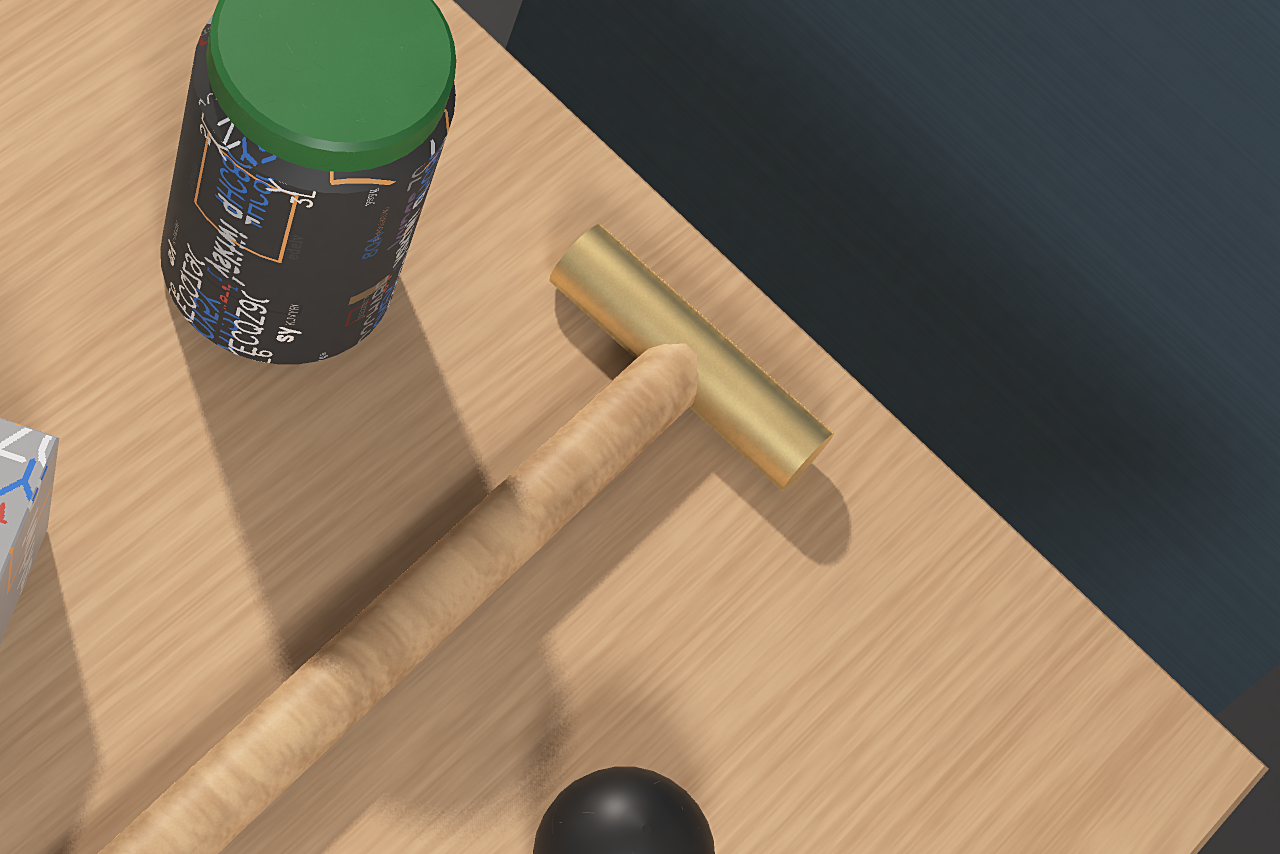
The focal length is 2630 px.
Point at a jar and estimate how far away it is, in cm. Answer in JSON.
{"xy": [304, 169], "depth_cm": 78.5}
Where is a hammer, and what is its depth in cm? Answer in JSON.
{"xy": [494, 538], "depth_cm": 85.1}
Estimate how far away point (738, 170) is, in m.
1.38
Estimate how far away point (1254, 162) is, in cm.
112.4
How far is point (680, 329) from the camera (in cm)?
90.4
